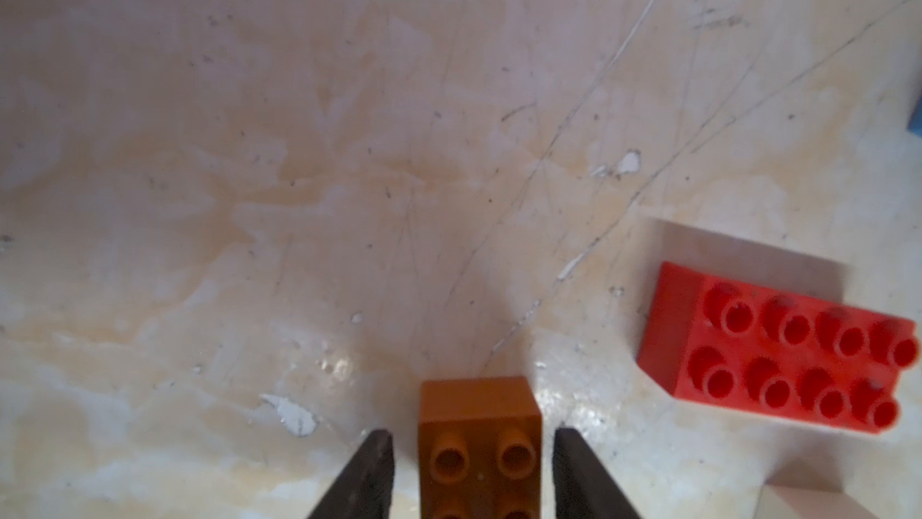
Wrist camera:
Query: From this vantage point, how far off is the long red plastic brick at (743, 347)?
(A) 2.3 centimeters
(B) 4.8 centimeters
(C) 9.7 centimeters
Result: (C)
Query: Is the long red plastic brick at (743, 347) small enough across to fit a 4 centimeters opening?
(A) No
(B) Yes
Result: (B)
